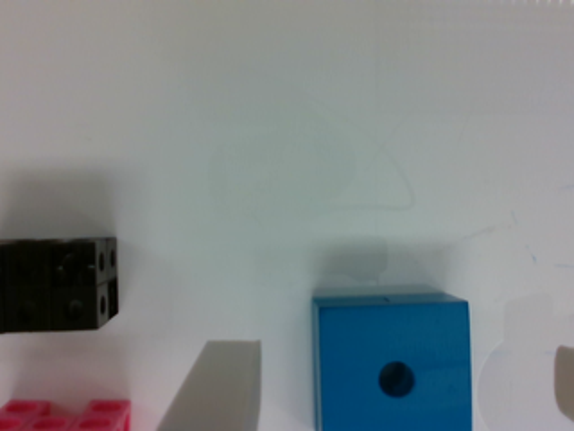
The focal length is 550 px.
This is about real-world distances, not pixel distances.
### How far from the point at (108,397) is the point at (248,15)?
That's roughly 202 millimetres.

### Determine the distance from the point at (85,130) to the point at (442,58).
Roughly 182 millimetres in a straight line.

### For the log: distance between the point at (156,171) and the point at (347,272)?
My estimate is 108 millimetres.

### Where along the depth axis is the point at (108,397), counting from the camera?
Close to 274 millimetres.

### At what distance from the camera does the point at (442,58) appear?
It's 282 millimetres away.

